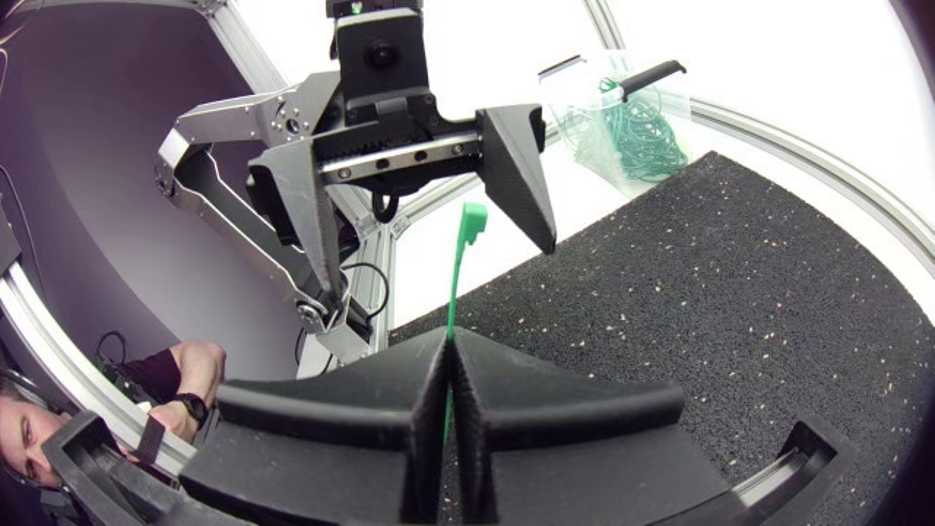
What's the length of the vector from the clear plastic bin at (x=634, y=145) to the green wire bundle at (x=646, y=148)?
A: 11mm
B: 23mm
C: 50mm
B
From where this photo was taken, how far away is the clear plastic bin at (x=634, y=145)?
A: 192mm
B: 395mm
B
